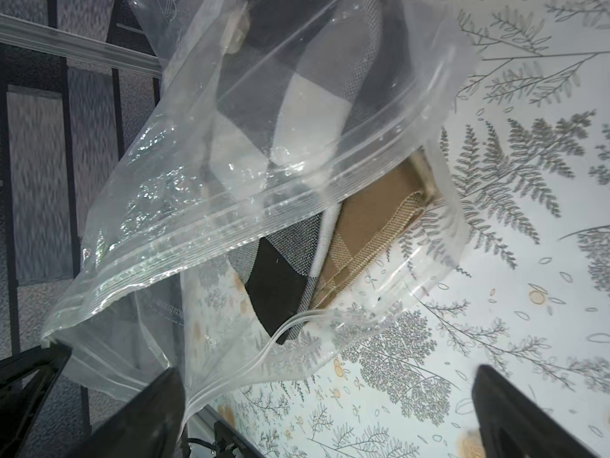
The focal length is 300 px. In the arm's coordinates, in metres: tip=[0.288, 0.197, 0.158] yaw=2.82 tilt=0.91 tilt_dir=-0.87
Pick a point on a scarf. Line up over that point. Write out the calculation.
Scarf: at (286, 285)
Where the gripper would land: (492, 291)
Error right in the picture ≈ -0.172 m
Error up in the picture ≈ -0.022 m (measured parallel to the ground, though from here the point appears above the landing spot)
Picture right, in the arm's axes = (cos(yaw), sin(yaw)) = (cos(2.82), sin(2.82)) = (-0.949, 0.316)
Picture up, in the arm's axes = (-sin(yaw), cos(yaw)) = (-0.316, -0.949)
Move = error right × picture right + error up × picture up = -0.172 × (-0.949, 0.316) + (-0.022) × (-0.316, -0.949) = (0.170, -0.033) m
Goal = tip + move = (0.288, 0.197) + (0.170, -0.033) = (0.458, 0.164) m
Distance to move = √(0.170² + (-0.033)²) = 0.173 m
Lined up to begin with (within 0.02 m)? 0.173 ≥ 0.02, so no
